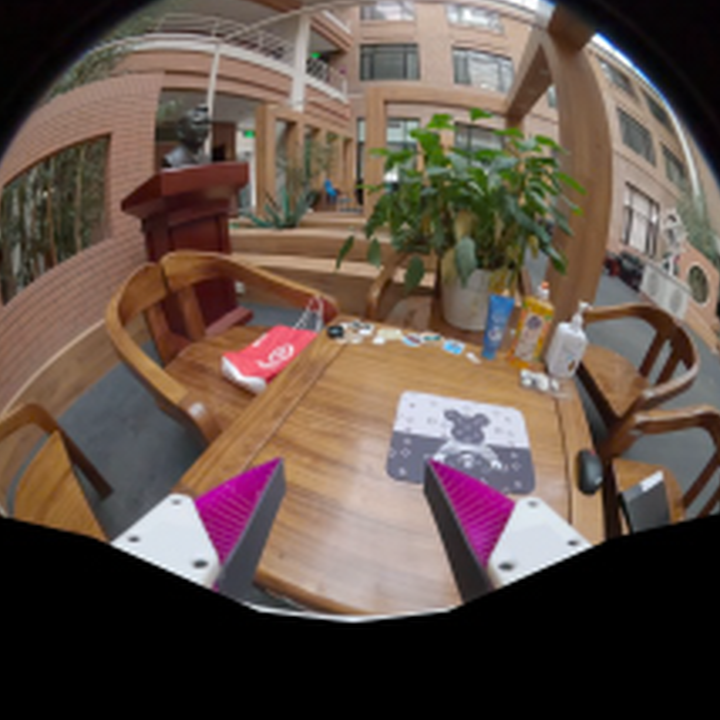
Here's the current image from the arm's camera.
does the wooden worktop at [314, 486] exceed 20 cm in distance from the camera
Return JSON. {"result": true}
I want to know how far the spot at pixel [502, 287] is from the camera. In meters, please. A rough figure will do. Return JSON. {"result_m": 0.96}
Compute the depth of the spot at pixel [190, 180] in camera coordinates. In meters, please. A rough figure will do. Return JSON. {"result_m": 1.03}
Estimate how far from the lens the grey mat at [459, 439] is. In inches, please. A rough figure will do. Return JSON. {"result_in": 19}
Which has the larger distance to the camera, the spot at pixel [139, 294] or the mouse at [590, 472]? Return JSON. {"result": "spot at pixel [139, 294]"}
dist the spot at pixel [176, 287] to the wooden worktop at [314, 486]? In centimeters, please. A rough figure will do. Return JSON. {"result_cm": 90}
